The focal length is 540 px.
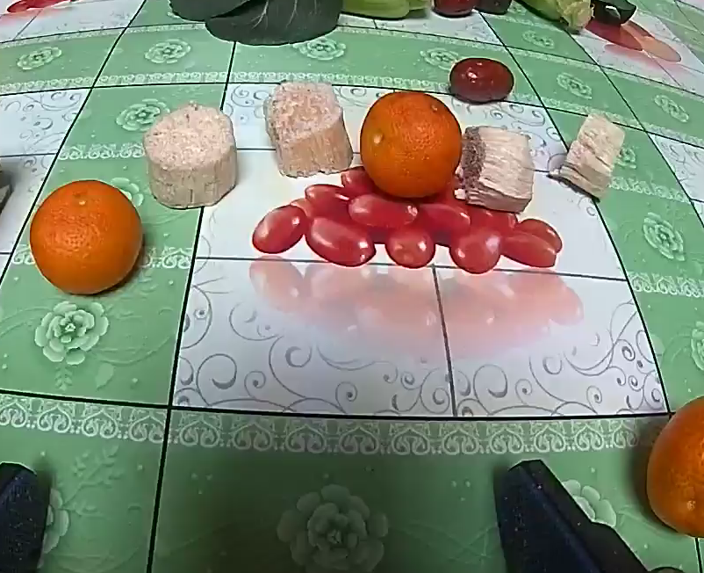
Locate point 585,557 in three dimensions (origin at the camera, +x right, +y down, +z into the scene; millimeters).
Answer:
(41, 44, 77)

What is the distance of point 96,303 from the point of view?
13.3 centimetres

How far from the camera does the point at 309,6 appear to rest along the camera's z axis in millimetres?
233

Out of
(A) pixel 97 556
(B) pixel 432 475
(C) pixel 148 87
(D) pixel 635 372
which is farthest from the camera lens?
(C) pixel 148 87

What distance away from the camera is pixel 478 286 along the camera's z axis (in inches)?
5.97

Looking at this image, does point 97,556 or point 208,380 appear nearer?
point 97,556

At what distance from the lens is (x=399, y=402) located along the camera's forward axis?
12.7 cm

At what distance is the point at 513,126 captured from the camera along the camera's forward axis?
8.18 inches

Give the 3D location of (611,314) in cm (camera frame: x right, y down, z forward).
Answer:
(8.0, 0.8, 15.3)

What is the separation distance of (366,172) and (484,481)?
9.5cm

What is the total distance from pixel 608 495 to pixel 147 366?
0.119 m

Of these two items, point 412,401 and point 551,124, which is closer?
point 412,401

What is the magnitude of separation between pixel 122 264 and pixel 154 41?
0.491 feet

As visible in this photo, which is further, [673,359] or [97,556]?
[673,359]

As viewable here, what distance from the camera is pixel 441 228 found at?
16.5 centimetres

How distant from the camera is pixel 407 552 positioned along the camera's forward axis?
105 mm

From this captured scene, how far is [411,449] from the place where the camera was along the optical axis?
0.120 meters

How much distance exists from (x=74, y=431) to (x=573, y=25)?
0.333 metres

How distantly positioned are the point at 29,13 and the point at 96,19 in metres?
0.059

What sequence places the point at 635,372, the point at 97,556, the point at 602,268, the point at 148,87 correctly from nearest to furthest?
the point at 97,556 < the point at 635,372 < the point at 602,268 < the point at 148,87

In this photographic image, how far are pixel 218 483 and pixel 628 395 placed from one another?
4.38 inches

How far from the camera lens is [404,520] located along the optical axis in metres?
0.109

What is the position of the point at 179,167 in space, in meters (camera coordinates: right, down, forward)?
(-0.049, -0.035, 0.147)
